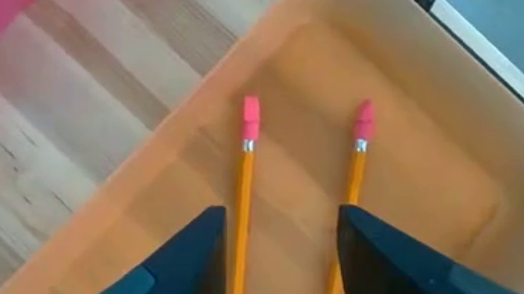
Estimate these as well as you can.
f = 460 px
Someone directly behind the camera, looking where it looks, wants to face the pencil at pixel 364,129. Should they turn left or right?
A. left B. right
B
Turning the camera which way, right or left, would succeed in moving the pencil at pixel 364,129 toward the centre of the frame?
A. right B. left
A
